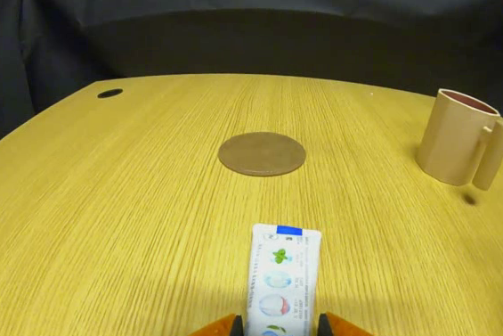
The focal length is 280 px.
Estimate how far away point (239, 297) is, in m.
0.157
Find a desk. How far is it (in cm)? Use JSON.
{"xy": [74, 235], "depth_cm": 17.4}
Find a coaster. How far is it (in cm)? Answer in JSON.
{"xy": [262, 153], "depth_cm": 28.5}
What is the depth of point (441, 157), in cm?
26.3
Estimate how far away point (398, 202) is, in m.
0.239
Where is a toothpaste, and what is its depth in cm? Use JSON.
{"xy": [276, 324], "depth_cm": 12.3}
